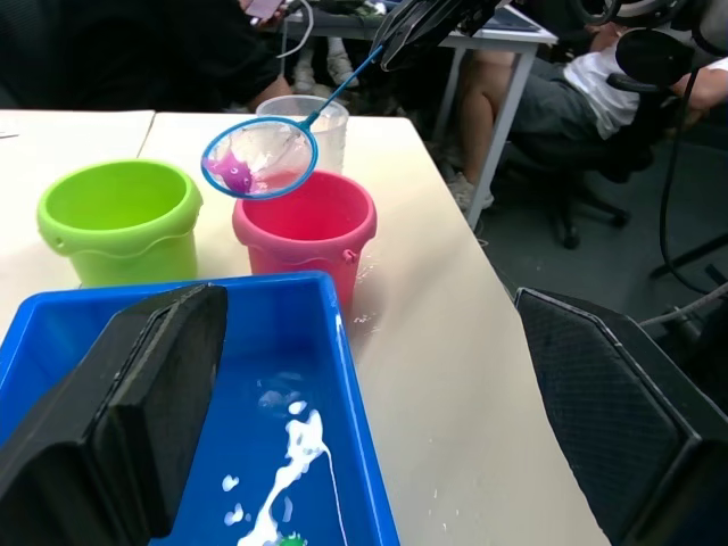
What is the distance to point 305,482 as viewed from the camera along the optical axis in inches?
9.98

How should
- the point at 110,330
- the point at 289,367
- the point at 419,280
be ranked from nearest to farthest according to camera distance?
the point at 110,330 < the point at 289,367 < the point at 419,280

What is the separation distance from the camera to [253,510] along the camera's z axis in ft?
0.792

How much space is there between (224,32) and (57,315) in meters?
0.776

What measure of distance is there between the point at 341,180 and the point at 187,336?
29.2 centimetres

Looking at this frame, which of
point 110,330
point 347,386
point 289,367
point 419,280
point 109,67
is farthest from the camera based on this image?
point 109,67

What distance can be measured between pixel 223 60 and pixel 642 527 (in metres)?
0.992

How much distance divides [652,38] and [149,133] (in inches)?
22.72

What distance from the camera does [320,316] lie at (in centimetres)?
28.7

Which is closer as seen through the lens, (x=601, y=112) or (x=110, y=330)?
(x=110, y=330)

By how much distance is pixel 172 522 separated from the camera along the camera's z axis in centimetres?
6.8

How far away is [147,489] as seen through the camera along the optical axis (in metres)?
0.065

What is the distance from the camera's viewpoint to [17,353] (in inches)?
9.31

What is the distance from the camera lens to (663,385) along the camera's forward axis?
0.201 ft

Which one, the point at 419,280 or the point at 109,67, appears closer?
the point at 419,280

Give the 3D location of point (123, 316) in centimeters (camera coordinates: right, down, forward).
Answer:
(-3.9, 0.7, 7.3)

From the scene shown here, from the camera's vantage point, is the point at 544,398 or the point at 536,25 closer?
the point at 544,398

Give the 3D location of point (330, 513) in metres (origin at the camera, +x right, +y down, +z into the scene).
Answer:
(-0.018, 0.129, 0.241)

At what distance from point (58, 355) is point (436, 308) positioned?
0.941 feet

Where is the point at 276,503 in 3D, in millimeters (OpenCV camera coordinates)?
(-47, 125, 244)

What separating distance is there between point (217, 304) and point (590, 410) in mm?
72

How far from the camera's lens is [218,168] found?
29.9 centimetres

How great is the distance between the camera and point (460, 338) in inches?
14.90
